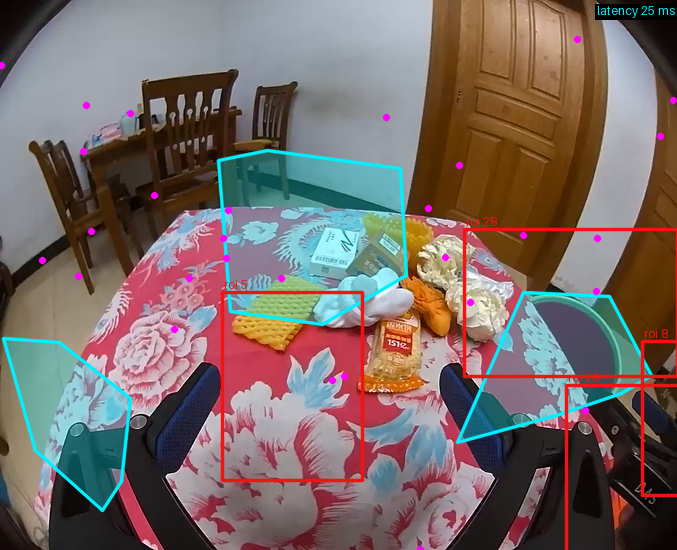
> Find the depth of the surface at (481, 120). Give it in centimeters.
Roughly 109.0cm from the viewpoint.
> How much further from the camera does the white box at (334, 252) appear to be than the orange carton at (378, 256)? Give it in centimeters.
Just about 5.9cm.
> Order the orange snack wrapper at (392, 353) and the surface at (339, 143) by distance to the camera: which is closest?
The orange snack wrapper at (392, 353) is closer to the camera.
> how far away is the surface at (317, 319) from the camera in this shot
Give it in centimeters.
23.4cm from the camera.
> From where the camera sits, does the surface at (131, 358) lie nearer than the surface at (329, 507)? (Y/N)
N
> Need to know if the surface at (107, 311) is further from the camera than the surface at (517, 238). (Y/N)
N
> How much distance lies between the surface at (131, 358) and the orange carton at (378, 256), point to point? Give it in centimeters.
About 26.8cm apart.
